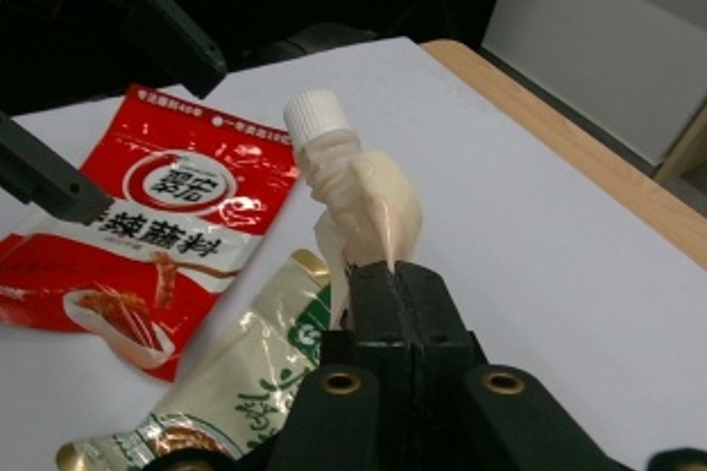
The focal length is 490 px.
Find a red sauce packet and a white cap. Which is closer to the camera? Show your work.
Red sauce packet: pixel (121, 277), depth: about 28.9 cm
White cap: pixel (313, 114), depth: about 11.8 cm
Comparison: 11.8 < 28.9
Closer to the camera: white cap
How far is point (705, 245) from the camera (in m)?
0.417
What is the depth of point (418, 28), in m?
1.499
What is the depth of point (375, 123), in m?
0.450
